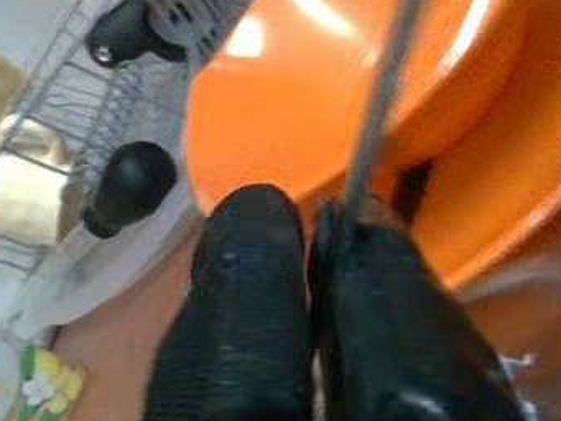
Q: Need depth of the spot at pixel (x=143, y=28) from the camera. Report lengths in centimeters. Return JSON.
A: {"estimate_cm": 50.0}
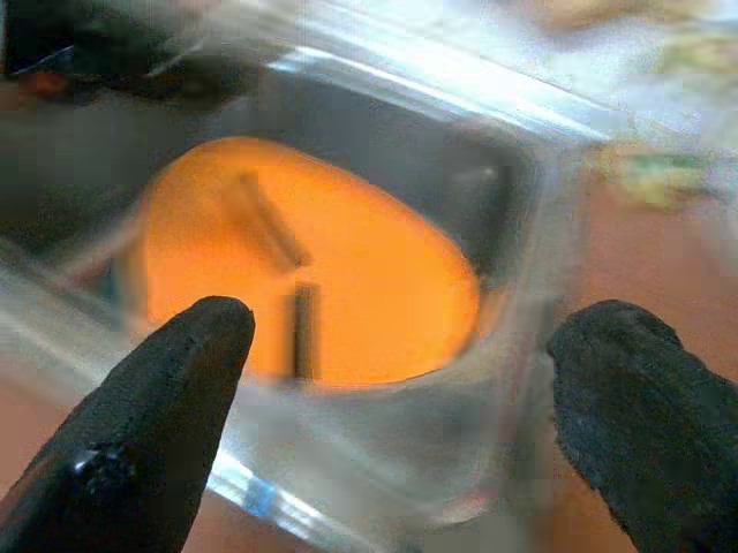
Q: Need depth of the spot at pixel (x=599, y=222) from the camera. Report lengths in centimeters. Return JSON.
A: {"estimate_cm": 35.4}
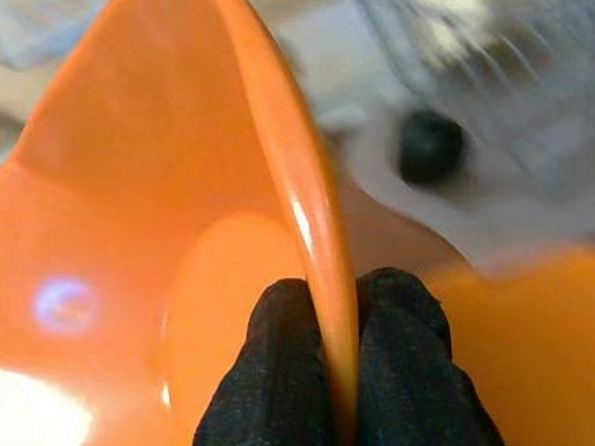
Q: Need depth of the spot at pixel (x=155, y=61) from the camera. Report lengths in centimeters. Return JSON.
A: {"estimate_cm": 14.1}
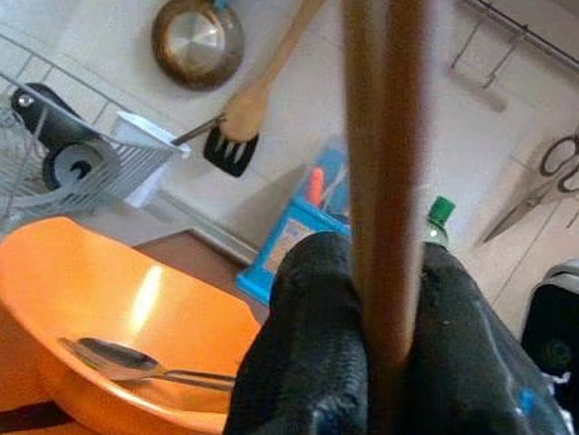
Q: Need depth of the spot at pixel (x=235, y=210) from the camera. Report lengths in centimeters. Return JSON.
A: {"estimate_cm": 81.8}
